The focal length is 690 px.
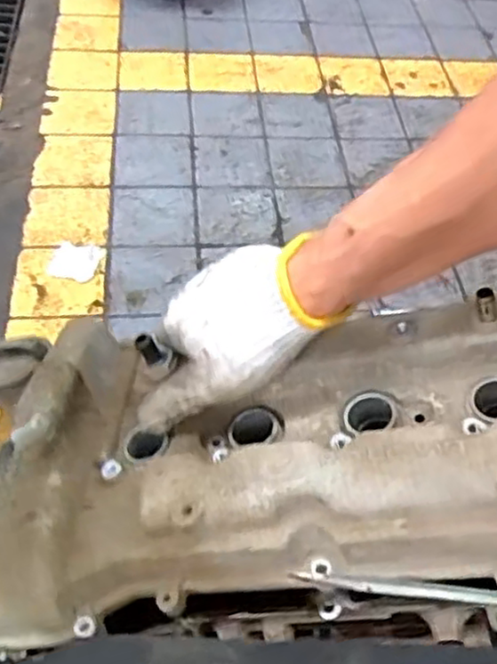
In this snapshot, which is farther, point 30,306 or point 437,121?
point 437,121

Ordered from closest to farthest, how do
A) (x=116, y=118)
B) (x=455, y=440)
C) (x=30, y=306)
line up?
(x=455, y=440) → (x=30, y=306) → (x=116, y=118)

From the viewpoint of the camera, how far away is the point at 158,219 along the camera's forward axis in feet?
4.130

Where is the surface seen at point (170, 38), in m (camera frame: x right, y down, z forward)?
(-0.187, -0.703, 1.623)

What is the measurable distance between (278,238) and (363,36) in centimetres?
77.3

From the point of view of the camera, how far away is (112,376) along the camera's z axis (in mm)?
487

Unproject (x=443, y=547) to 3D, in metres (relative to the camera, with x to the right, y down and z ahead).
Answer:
(0.105, 0.115, 0.374)

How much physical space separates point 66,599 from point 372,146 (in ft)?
3.954

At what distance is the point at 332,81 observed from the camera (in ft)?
5.194

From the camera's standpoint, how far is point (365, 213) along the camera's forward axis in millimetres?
364

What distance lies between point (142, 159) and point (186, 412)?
101.0cm

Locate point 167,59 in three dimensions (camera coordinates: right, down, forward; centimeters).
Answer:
(-18.8, -63.6, 157.9)

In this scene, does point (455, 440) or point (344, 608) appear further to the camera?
point (344, 608)

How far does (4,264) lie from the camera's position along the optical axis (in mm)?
1188

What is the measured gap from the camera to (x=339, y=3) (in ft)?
5.884

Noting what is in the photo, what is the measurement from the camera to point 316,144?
1.430 metres

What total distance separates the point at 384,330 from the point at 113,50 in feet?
4.555

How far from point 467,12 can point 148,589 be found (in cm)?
184.6

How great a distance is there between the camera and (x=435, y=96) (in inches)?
61.49

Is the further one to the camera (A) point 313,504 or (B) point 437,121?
(B) point 437,121

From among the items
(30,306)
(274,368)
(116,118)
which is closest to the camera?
(274,368)

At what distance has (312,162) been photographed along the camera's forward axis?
138.9 cm

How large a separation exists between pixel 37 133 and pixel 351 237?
46.75 inches
